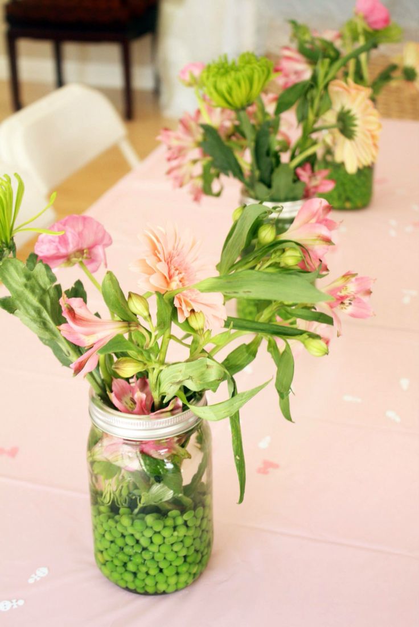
Tell me if the spot at pixel <397, 202> is nearer to the camera than 200 centimeters. (Y/N) Answer: Y.
Quick one: how much further out is the spot at pixel <17, 337> than the green leaf at pixel <265, 286>? No need to be exact. Answer: About 51 centimeters.
How far does the glass mason jar at pixel <150, 498> lie from the point of view of this shot? No need to be exact. Answer: About 84 centimeters.
Looking at this photo, what's the depth of the spot at pixel <342, 507>? No need to be exact. Answer: About 100 centimeters.
please estimate depth for the pale yellow flower at pixel <352, 125>
No need to be exact. Answer: About 127 centimeters.
